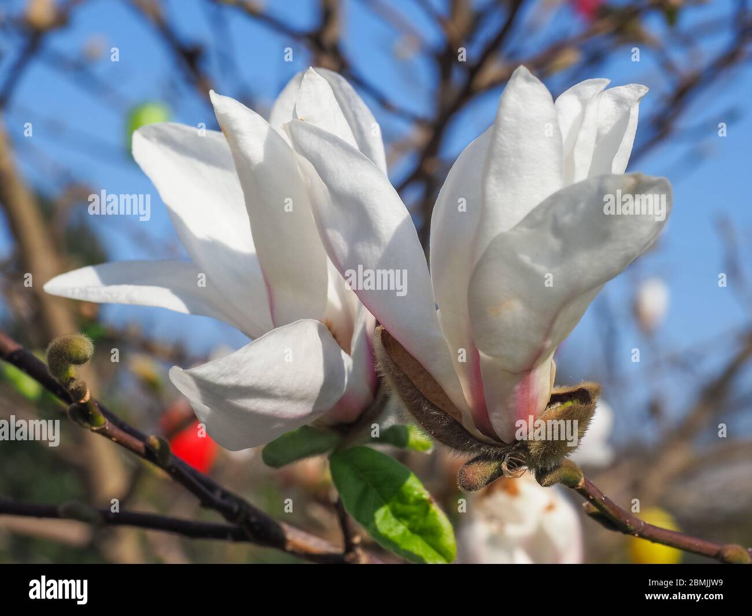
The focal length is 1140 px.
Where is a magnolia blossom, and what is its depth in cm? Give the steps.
Pixel: (493, 242)
Edge pixels: (394, 338), (644, 94)
Apparent span = √((644 - 394)² + (338 - 94)²) = 349 px
Physical span ≈ 8.1 cm
Distance = focal length × physical span / apparent span = 1140 × 8.1 / 349 = 26.5 cm
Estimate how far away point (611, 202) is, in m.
0.245
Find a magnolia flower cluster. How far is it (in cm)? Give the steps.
Pixel: (356, 220)
Edge pixels: (54, 292), (663, 220)
Apparent span = √((663 - 54)² + (292 - 220)²) = 613 px
Physical span ≈ 14.8 cm
Distance = focal length × physical span / apparent span = 1140 × 14.8 / 613 = 27.5 cm
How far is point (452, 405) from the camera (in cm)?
28.3
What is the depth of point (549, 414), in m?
0.278
